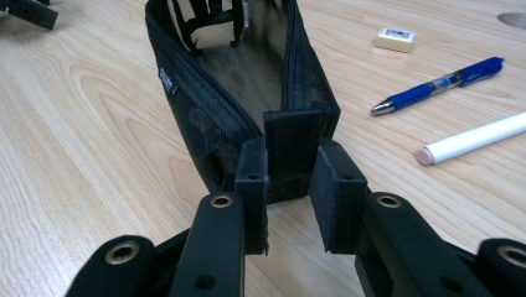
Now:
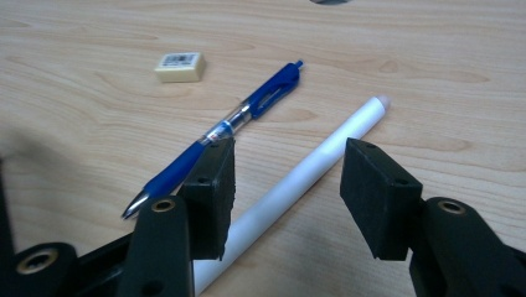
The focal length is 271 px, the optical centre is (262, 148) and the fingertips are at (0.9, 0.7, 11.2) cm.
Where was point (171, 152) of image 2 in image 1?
[394, 88]
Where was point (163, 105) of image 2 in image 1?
[379, 60]
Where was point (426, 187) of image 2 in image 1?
out of view
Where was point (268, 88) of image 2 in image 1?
[476, 68]
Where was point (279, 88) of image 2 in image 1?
[483, 71]
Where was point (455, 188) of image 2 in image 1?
out of view
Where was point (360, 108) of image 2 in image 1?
out of view
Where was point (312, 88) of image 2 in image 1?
[507, 80]
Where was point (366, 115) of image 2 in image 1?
out of view
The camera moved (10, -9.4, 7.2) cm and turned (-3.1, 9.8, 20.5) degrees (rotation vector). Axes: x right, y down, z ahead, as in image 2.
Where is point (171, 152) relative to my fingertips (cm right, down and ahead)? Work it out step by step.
Match in image 1: (394, 88)
Lens distortion: small
Corrected for the turn = (394, 88) rotated by (3.1, -9.8, -20.5) degrees = (313, 44)
Parallax in x = 313 − 171 = 142 px
Pixels from centre = 313 − 262 = 51 px
Depth = (focal length × move right − pixels from centre × move ahead) / parallax = (271 × 10 − 51 × 7.2) / 142 = (2710 − 367.2) / 142 = 2342.8 / 142 = 16.5 cm
Right of the camera = (x − centre x) × depth / focal length = (171 − 262) × 16.5 / 271 = -5.5 cm
Down from the camera = (y − centre y) × depth / focal length = (152 − 148) × 16.5 / 271 = 0.2 cm
From the fingertips = (right, down, depth) − fingertips = (-5.5, 0.2, 16.5) − (0.9, 0.7, 11.2) = (-6.4, -0.5, 5.3) cm
Between the fingers? no
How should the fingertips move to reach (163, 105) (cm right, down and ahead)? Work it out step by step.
Match in image 1: (379, 60)
Lens distortion: small
Corrected for the turn = (379, 60) rotated by (3.1, -9.8, -20.5) degrees = (291, 21)
Parallax in x = 291 − 163 = 128 px
Pixels from centre = 291 − 262 = 29 px
Depth = (focal length × move right − pixels from centre × move ahead) / parallax = (271 × 10 − 29 × 7.2) / 128 = (2710 − 208.8) / 128 = 2501.2 / 128 = 19.5 cm
Right of the camera = (x − centre x) × depth / focal length = (163 − 262) × 19.5 / 271 = -7.1 cm
Down from the camera = (y − centre y) × depth / focal length = (105 − 148) × 19.5 / 271 = -3.1 cm
From the fingertips = (right, down, depth) − fingertips = (-7.1, -3.1, 19.5) − (0.9, 0.7, 11.2) = (-8.0, -3.8, 8.3) cm
Between the fingers? no
